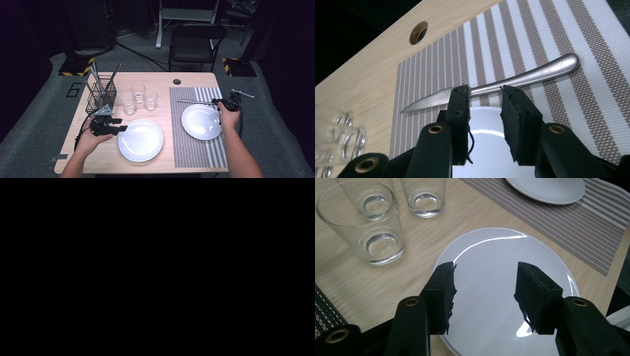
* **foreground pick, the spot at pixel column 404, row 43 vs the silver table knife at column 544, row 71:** the silver table knife at column 544, row 71
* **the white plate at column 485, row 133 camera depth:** 175 mm
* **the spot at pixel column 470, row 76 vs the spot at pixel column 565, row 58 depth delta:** 66 mm
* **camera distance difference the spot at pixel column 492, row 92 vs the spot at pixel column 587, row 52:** 40 mm
